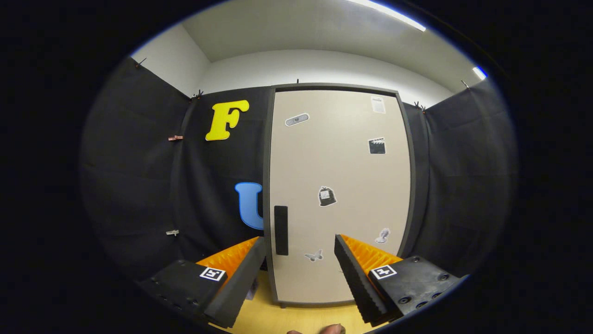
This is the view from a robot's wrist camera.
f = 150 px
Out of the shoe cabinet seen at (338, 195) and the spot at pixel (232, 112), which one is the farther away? The spot at pixel (232, 112).
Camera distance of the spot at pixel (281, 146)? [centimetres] 36.4 cm.
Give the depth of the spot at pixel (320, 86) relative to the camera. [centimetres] 35.8 cm.
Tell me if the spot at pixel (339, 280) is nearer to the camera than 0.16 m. Nope.
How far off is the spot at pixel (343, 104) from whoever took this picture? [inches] 13.9 in.
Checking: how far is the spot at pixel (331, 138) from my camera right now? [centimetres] 35.3 cm.
